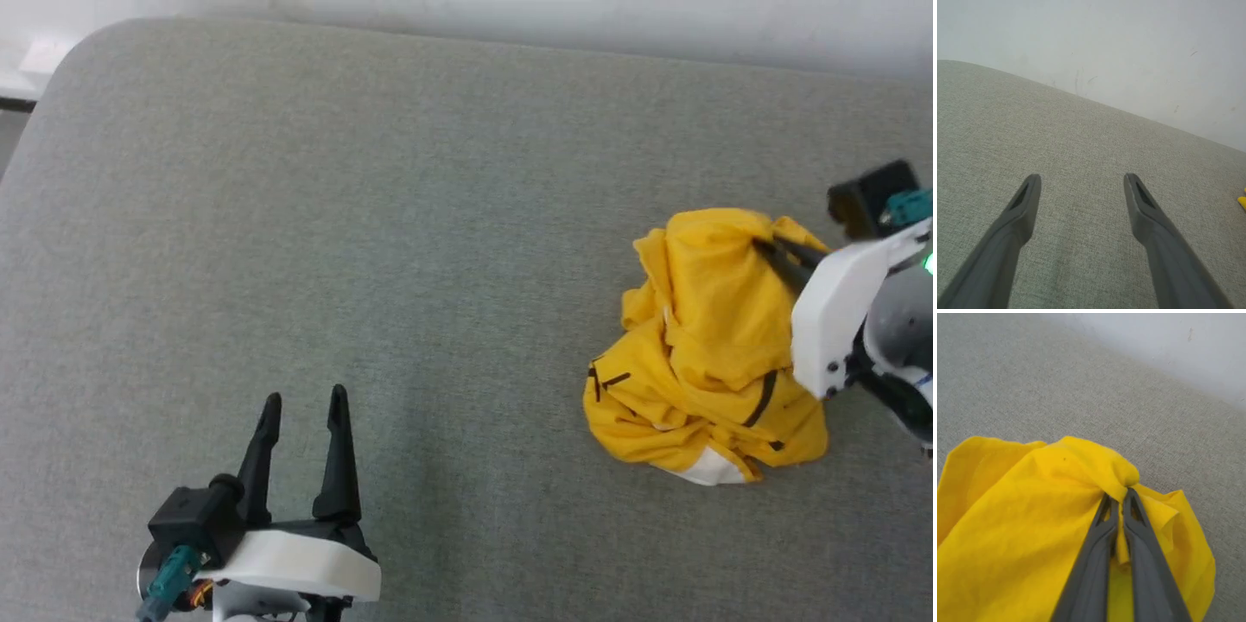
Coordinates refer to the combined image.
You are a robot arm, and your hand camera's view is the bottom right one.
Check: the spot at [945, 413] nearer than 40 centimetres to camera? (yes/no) yes
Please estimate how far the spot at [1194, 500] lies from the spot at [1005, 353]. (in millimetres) It comes to 298 millimetres.
